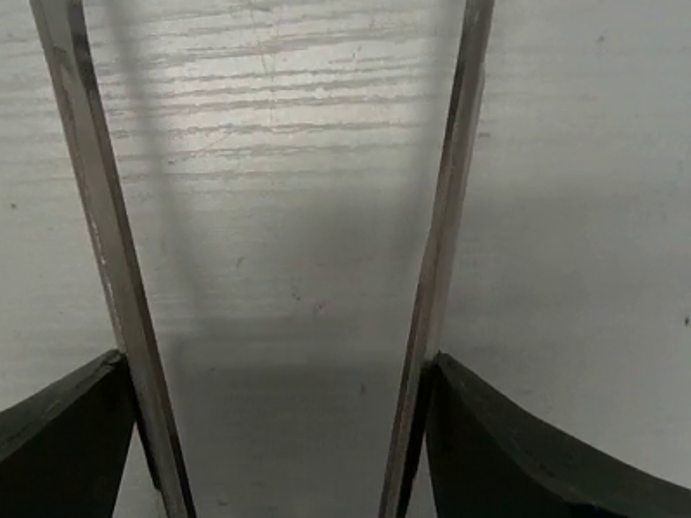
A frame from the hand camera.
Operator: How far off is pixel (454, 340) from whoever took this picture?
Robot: Maybe 17.2 centimeters.
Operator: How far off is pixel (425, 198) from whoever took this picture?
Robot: Maybe 16.8 centimeters.
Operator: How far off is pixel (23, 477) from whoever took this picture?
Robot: Maybe 8.8 centimeters.
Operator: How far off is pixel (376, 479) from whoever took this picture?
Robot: Maybe 17.5 centimeters.
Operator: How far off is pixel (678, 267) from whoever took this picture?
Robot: Maybe 17.2 centimeters.
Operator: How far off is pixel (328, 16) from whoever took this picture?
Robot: Maybe 16.2 centimeters.
